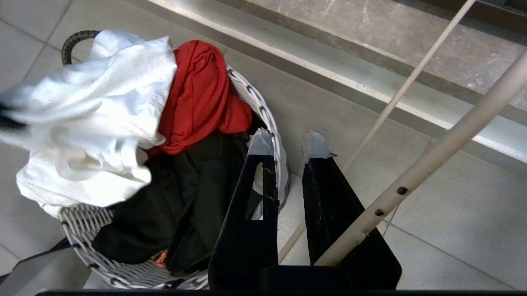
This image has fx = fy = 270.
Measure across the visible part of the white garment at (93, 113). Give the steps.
Real span ≈ 19.8 cm
Endpoints: (75, 64), (126, 198)
Apparent span = √((126 - 75)² + (198 - 64)²) = 143 px
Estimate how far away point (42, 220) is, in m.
0.79
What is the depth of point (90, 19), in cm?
86.6
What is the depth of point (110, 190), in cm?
34.1
